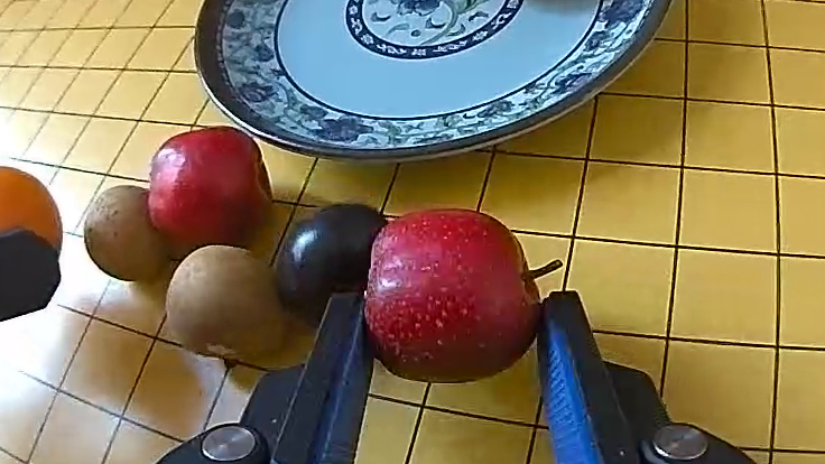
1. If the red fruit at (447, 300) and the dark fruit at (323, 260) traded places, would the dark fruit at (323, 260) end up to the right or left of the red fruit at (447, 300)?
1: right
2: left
1
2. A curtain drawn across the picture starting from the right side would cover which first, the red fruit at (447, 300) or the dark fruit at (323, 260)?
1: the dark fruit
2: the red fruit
2
